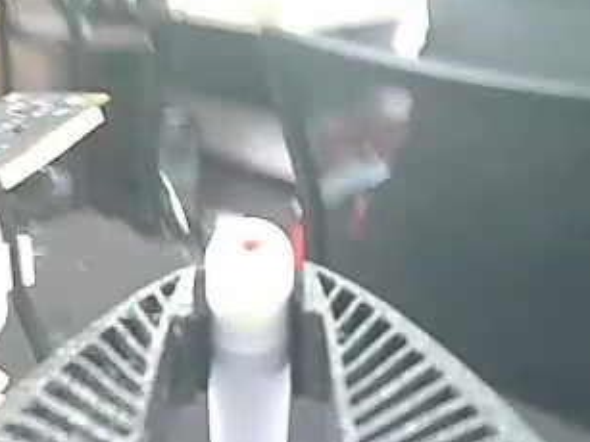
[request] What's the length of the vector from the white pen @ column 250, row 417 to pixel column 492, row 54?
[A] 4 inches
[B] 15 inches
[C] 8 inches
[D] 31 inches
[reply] [D] 31 inches
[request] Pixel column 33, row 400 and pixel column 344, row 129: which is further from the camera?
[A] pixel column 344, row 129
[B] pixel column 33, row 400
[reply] [A] pixel column 344, row 129
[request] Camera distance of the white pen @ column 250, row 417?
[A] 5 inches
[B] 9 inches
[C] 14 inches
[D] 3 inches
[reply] [A] 5 inches
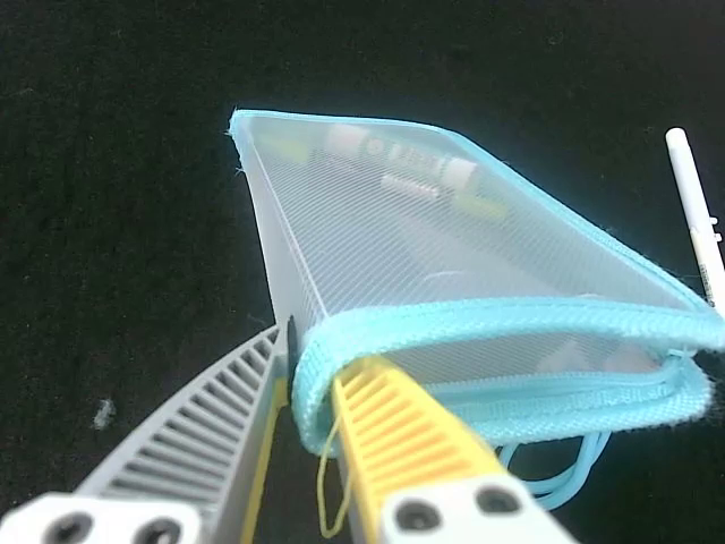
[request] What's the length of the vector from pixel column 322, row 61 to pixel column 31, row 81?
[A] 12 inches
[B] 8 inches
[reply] [B] 8 inches
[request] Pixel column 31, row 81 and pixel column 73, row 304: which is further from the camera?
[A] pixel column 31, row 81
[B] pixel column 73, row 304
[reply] [A] pixel column 31, row 81
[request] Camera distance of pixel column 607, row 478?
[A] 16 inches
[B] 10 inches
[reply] [B] 10 inches
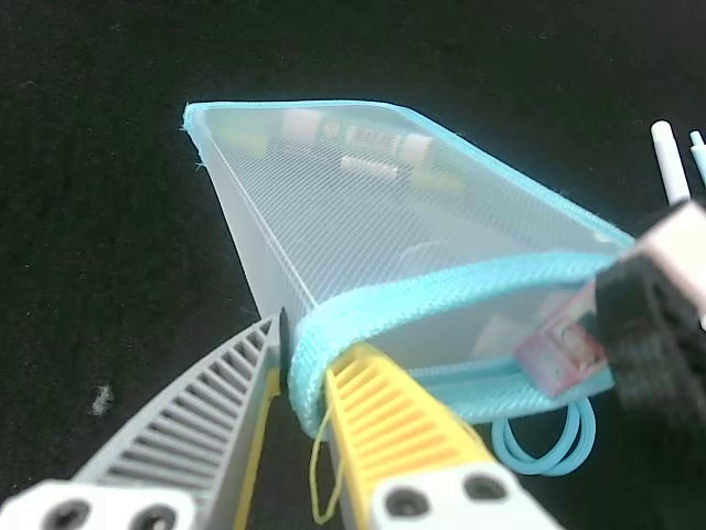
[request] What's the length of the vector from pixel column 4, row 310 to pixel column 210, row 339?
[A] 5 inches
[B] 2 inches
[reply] [A] 5 inches
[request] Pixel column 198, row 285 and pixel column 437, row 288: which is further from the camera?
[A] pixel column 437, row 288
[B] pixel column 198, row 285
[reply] [B] pixel column 198, row 285
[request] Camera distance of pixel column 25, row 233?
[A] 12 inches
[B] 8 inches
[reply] [A] 12 inches
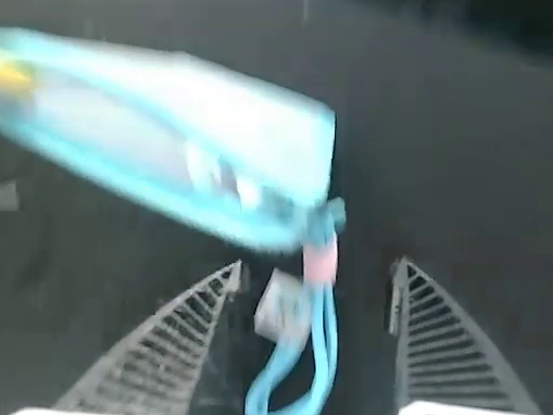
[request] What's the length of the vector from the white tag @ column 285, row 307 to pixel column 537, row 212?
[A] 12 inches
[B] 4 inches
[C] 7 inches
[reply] [C] 7 inches
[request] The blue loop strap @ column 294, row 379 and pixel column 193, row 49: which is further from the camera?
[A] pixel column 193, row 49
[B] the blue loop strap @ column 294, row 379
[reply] [A] pixel column 193, row 49
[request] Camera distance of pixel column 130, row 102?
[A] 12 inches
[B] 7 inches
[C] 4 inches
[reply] [B] 7 inches
